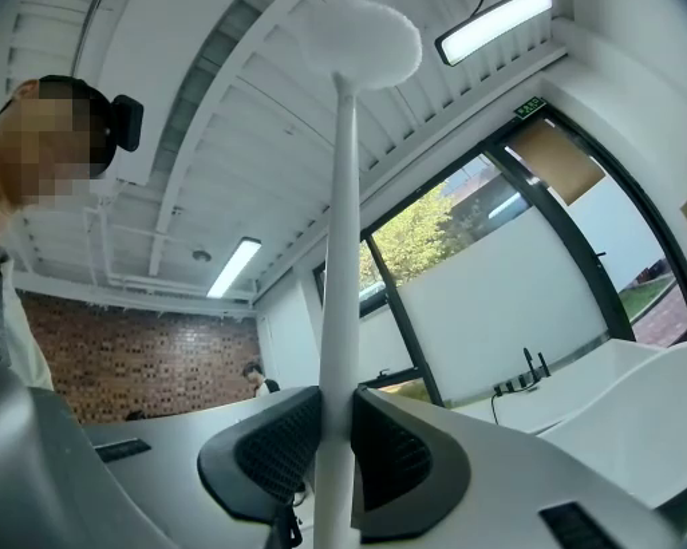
Operator: Can you see whether the spot at column 198, row 328 or the spot at column 375, row 119 is farther from the camera?
Robot: the spot at column 198, row 328
Operator: Can you see whether the spot at column 517, row 299 or the spot at column 413, row 315 is farther from the camera?
Robot: the spot at column 413, row 315
Operator: Can you see whether the spot at column 209, row 331 or the spot at column 514, row 169 is farther from the camera?
Robot: the spot at column 209, row 331
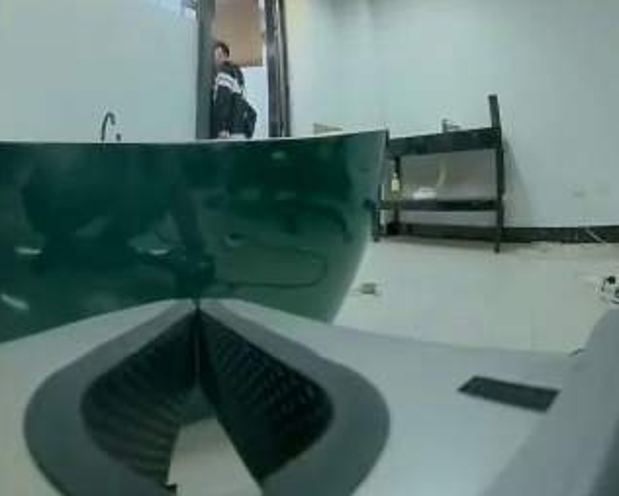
Operator: Can you see whether the spot at column 377, row 297 or the spot at column 220, row 24 is farther from the camera?
Robot: the spot at column 220, row 24
Operator: Can you see whether the spot at column 93, row 130 or the spot at column 159, row 57 is farther from the camera?
Robot: the spot at column 159, row 57
Operator: Can you see whether the spot at column 471, row 77 or the spot at column 85, row 6 is farther from the camera?
Robot: the spot at column 471, row 77
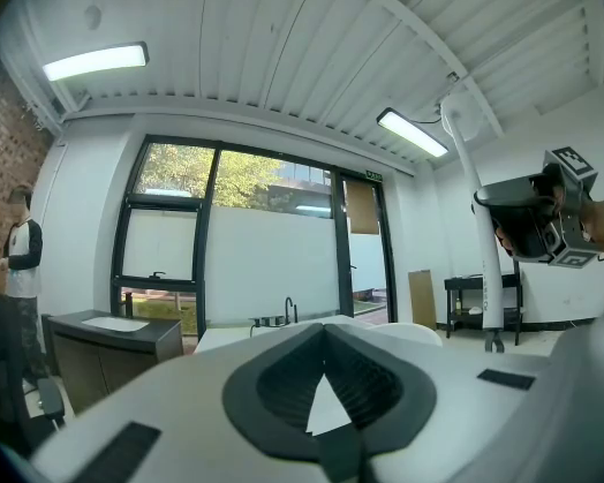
Operator: Can you see whether the spot at column 421, row 292 or the spot at column 243, row 95 is farther from the camera?
Robot: the spot at column 421, row 292
Operator: Can you see whether the spot at column 365, row 190 or the spot at column 355, row 278 is farther from the camera?
Robot: the spot at column 365, row 190
Operator: Can you see whether the spot at column 174, row 161 or the spot at column 427, row 159 is farther from the camera?
Robot: the spot at column 427, row 159
